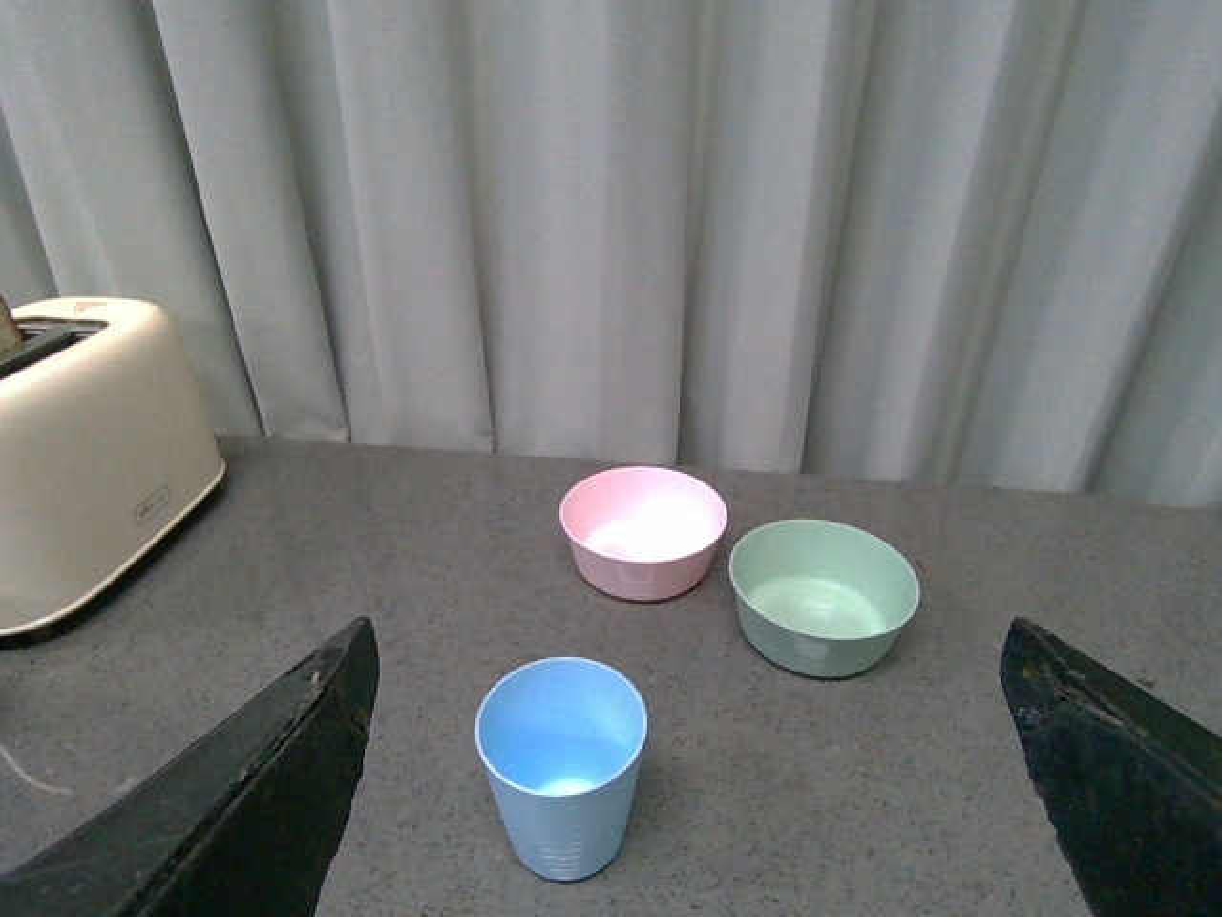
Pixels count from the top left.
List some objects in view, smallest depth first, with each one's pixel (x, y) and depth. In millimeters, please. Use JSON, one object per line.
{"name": "blue cup", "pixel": [560, 742], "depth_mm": 390}
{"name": "cream toaster", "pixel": [107, 444], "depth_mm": 525}
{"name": "green bowl", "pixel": [823, 598], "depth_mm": 530}
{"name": "gray curtain", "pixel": [955, 241], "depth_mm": 575}
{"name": "pink bowl", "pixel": [640, 533], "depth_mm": 598}

